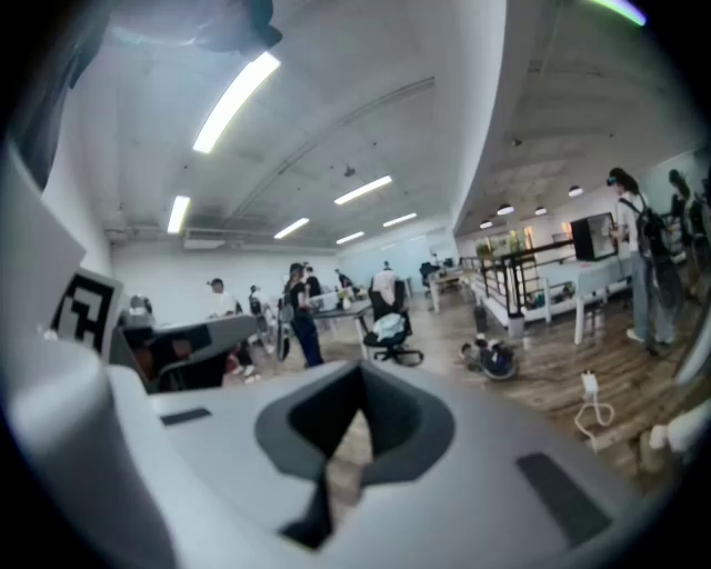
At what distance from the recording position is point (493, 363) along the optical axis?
118.3cm

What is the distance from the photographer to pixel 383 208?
6039mm

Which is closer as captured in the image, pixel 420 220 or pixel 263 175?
pixel 263 175

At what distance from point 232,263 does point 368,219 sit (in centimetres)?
494.5

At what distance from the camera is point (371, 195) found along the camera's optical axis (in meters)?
4.90

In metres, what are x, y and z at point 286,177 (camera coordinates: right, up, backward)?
(-1.642, 2.233, -3.146)

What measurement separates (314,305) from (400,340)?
60.45 inches

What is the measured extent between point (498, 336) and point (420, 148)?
396.3cm

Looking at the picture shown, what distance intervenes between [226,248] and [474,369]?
594.4cm

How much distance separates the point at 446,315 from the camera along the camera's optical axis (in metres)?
3.14

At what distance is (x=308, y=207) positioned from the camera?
4.72 metres

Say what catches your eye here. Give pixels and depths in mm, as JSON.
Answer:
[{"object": "chair", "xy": [390, 340], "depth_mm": 1671}]

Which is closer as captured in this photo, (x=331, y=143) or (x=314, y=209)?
(x=331, y=143)

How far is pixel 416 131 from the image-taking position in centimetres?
254.5

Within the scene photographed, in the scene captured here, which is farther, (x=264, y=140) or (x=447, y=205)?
(x=447, y=205)

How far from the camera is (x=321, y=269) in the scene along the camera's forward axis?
6129 mm

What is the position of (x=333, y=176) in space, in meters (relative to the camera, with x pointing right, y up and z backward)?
(-0.646, 2.470, -3.606)

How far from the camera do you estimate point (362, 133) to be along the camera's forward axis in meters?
2.49
